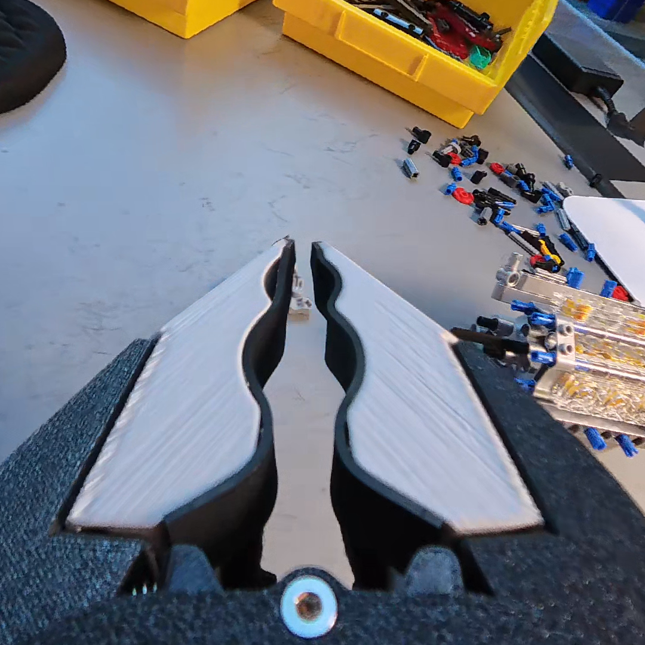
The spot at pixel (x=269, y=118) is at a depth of 34.1 cm.
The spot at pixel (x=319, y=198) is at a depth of 30.6 cm.
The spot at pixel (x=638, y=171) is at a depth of 50.2 cm.
